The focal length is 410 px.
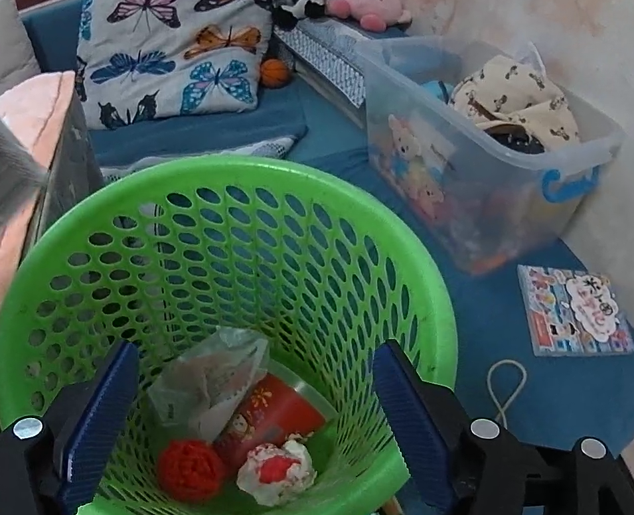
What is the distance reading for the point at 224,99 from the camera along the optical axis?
0.982 meters

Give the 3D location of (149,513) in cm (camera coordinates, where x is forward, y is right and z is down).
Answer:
(17.4, -8.3, 13.9)

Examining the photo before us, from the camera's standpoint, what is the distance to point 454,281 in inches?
24.19

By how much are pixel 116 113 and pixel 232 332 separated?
861mm

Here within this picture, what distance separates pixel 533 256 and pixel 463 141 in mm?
277

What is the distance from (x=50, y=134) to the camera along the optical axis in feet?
1.181

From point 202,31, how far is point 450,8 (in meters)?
0.680

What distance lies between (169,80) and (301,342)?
2.887 feet

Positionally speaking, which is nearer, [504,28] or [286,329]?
[286,329]

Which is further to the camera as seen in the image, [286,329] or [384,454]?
[286,329]

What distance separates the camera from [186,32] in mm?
989

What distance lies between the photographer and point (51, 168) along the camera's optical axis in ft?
1.074

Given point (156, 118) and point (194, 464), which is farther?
point (156, 118)

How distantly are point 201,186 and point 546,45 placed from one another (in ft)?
2.243

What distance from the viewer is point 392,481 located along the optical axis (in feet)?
0.520

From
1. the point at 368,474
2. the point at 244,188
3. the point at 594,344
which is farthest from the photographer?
the point at 594,344

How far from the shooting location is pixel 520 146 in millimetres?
507

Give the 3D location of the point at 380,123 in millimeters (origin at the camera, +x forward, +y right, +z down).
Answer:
(728, 122, -247)

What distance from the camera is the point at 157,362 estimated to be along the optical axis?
37.8 cm

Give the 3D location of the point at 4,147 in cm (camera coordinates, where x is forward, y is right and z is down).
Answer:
(10.3, -10.2, -3.6)

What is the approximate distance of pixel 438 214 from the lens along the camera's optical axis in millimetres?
642

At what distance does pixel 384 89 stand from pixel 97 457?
69.6 centimetres

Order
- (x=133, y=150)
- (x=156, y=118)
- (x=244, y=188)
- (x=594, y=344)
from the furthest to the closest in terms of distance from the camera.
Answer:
(x=156, y=118), (x=133, y=150), (x=594, y=344), (x=244, y=188)
